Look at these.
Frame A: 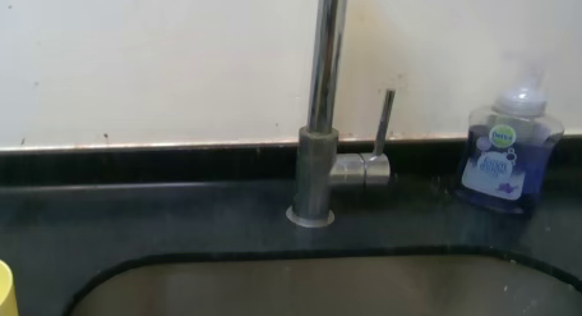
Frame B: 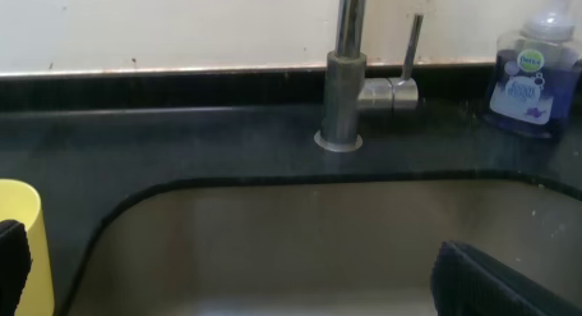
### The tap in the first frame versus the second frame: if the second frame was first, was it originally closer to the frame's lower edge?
no

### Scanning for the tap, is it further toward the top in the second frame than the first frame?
yes

